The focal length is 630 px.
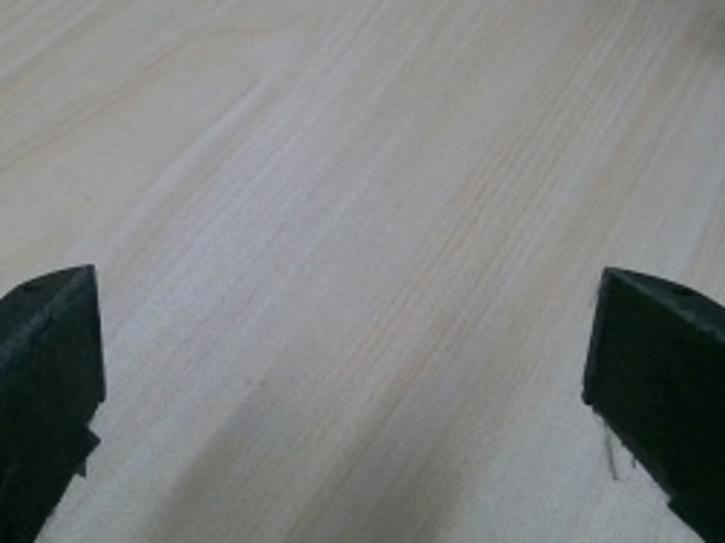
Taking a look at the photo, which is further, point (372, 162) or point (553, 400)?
point (372, 162)

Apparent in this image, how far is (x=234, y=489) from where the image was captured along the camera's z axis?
12.9 centimetres

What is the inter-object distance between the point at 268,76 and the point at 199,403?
0.101m

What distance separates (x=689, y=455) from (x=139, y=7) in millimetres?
190

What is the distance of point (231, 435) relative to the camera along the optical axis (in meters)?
0.134

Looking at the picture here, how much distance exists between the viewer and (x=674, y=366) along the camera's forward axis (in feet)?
0.275

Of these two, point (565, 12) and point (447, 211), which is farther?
point (565, 12)

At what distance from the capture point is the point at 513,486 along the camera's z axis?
137mm

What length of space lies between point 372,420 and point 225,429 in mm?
32

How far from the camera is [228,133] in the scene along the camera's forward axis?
17.2cm

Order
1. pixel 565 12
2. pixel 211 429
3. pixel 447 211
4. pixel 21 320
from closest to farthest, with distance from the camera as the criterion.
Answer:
pixel 21 320 → pixel 211 429 → pixel 447 211 → pixel 565 12

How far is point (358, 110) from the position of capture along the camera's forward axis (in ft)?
0.597

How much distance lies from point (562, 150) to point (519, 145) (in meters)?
0.012

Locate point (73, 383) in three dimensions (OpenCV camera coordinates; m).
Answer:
(-0.039, 0.015, 0.081)

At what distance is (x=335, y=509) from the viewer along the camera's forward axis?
0.427 ft

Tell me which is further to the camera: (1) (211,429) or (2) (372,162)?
(2) (372,162)

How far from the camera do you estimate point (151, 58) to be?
182mm

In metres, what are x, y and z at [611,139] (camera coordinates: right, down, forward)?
(0.071, -0.038, 0.188)

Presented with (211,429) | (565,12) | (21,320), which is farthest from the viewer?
(565,12)

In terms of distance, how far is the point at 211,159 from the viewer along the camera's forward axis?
167 mm

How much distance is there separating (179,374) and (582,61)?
155mm

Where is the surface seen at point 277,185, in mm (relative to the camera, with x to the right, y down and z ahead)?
(-23, -23, 166)
